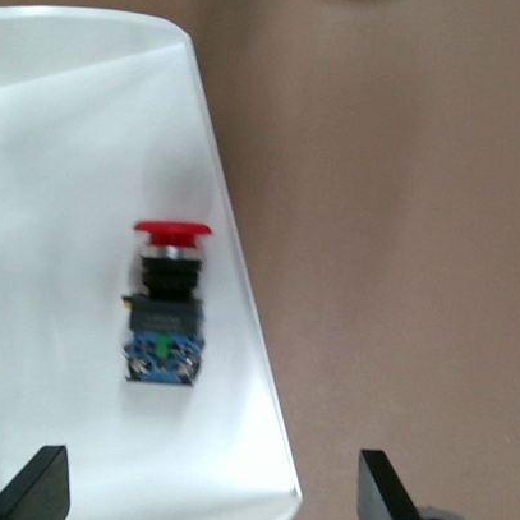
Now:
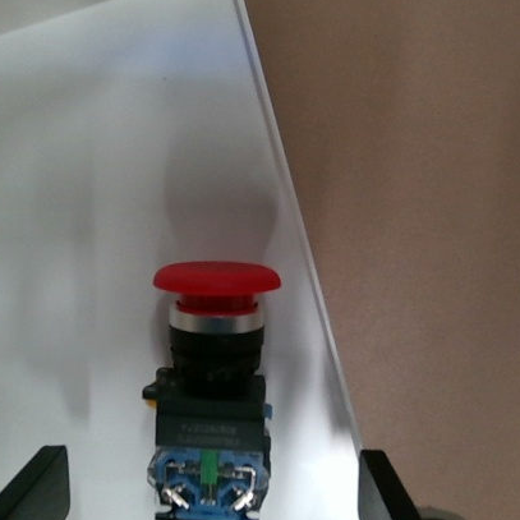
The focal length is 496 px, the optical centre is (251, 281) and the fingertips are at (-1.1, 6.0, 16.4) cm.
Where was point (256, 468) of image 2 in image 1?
[192, 346]
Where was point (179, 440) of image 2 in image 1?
[143, 326]
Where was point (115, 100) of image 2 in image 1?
[111, 120]
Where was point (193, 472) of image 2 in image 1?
[151, 348]
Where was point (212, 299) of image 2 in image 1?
[168, 237]
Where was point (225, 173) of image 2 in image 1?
[181, 169]
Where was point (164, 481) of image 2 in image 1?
[132, 354]
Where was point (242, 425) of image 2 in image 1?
[184, 318]
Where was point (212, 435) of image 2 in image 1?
[165, 323]
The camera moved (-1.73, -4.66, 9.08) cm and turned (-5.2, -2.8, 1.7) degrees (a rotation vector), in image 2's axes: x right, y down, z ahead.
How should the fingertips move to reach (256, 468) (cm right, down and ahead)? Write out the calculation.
Same point in image 1: (192, 346)
Lens distortion: small
Corrected for the turn = (192, 346) rotated by (5.2, 2.8, -1.7) degrees = (218, 302)
Shift in y = 302 - 468 = -166 px
Pixels from centre = 302 - 281 = 21 px
Depth = (focal length * move down - pixels from centre * move ahead) / shift = (496 * (-4.66) - 21 * 9.08) / (-166) = (-2311.36 - 190.68) / (-166) = -2502.04 / (-166) = 15.1 cm
Right of the camera = (x - centre x) * depth / focal length = (256 - 251) * 15.1 / 496 = 0.2 cm
Down from the camera = (y - centre y) * depth / focal length = (468 - 281) * 15.1 / 496 = 5.7 cm
From the fingertips = (right, down, depth) - fingertips = (0.2, 5.7, 15.1) - (-1.1, 6.0, 16.4) = (1.3, -0.3, -1.3) cm
Between the fingers? yes
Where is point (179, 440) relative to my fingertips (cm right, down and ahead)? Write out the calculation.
Same point in image 1: (143, 326)
Lens distortion: small
Corrected for the turn = (143, 326) rotated by (5.2, 2.8, -1.7) degrees = (169, 283)
Shift in y = 283 - 440 = -157 px
Pixels from centre = 283 - 281 = 2 px
Depth = (focal length * move down - pixels from centre * move ahead) / shift = (496 * (-4.66) - 2 * 9.08) / (-157) = (-2311.36 - 18.16) / (-157) = -2329.52 / (-157) = 14.8 cm
Right of the camera = (x - centre x) * depth / focal length = (179 - 251) * 14.8 / 496 = -2.1 cm
Down from the camera = (y - centre y) * depth / focal length = (440 - 281) * 14.8 / 496 = 4.7 cm
From the fingertips = (right, down, depth) - fingertips = (-2.1, 4.7, 14.8) - (-1.1, 6.0, 16.4) = (-1.0, -1.3, -1.6) cm
Between the fingers? maybe
